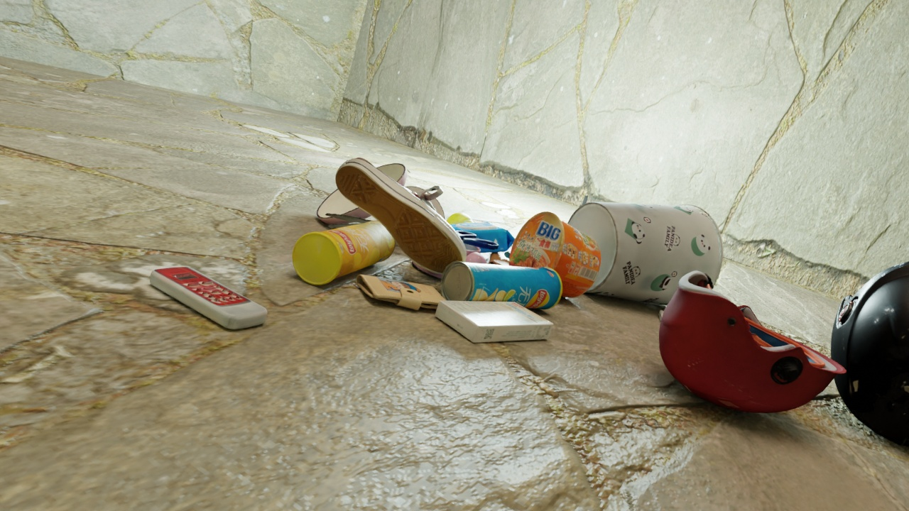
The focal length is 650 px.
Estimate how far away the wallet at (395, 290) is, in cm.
91.4
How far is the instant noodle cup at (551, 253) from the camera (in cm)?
120.2
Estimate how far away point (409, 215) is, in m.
0.97
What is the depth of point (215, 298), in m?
0.69
